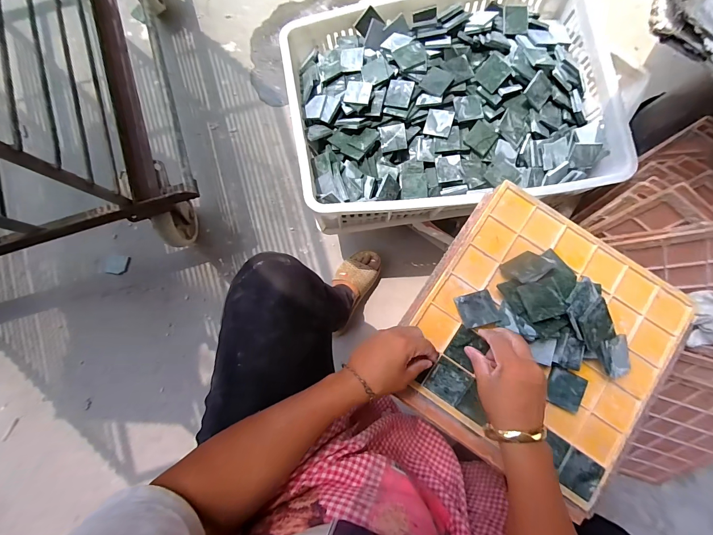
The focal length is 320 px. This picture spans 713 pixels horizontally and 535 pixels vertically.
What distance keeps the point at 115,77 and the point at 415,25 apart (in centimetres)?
56.8

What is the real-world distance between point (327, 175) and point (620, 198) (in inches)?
20.18

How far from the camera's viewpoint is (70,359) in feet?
2.099

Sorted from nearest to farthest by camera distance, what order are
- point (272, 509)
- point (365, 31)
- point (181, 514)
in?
point (181, 514), point (272, 509), point (365, 31)

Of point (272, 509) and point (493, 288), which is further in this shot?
point (493, 288)

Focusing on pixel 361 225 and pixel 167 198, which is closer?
pixel 167 198

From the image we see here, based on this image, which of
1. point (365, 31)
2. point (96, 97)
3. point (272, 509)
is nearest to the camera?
point (272, 509)

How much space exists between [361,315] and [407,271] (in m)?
0.163

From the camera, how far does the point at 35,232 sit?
50.9 cm

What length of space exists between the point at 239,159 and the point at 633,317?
81.9 cm

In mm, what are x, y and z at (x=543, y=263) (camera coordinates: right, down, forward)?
(243, -6, 419)

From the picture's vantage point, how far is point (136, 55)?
2.420ft

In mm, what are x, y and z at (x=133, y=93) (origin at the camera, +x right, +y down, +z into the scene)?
(-415, -324, 601)

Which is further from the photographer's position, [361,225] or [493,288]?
[361,225]

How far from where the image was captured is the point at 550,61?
57.8 centimetres

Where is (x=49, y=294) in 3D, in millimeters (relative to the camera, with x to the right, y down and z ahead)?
(-615, 54, 649)

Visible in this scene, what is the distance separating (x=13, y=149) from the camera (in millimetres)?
360

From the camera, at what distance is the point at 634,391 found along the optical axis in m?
0.430

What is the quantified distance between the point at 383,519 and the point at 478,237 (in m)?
0.363

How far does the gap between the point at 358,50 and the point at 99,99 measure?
45.4 cm

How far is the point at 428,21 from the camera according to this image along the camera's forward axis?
625mm

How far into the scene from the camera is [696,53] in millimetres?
395

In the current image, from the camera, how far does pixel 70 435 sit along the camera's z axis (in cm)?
71.2
